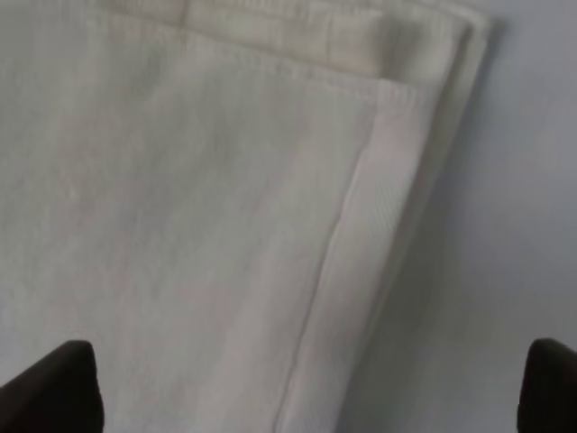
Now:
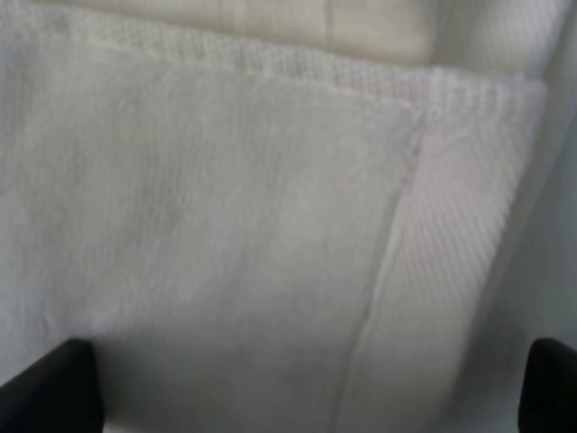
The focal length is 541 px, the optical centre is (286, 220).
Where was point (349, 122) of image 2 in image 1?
[335, 106]
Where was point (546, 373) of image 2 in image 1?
on the gripper
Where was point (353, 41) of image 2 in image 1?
[341, 63]
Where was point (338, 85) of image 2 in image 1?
[331, 85]
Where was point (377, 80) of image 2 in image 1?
[352, 84]
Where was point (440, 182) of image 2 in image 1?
[383, 144]
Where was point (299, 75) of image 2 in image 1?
[310, 78]
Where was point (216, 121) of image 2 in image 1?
[262, 99]
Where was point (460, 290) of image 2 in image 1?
[392, 210]
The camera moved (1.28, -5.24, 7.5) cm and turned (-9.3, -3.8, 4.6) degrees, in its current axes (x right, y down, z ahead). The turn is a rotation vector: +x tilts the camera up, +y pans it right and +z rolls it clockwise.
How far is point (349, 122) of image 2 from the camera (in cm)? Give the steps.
Match in image 1: (335, 106)
Lens distortion: small
Corrected for the turn = (335, 106) rotated by (9.3, 3.8, -4.6) degrees = (361, 4)
Shift in y = 4 - 122 = -118 px
Pixels from centre = 4 - 220 = -216 px
Depth = (focal length * move down - pixels from centre * move ahead) / shift = (541 * (-5.24) - (-216) * 7.5) / (-118) = (-2834.84 - (-1620)) / (-118) = -1214.84 / (-118) = 10.3 cm
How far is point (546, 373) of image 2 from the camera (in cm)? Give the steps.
Match in image 1: it moves with the camera, so can't triangulate
Estimated depth ~ 10.5 cm
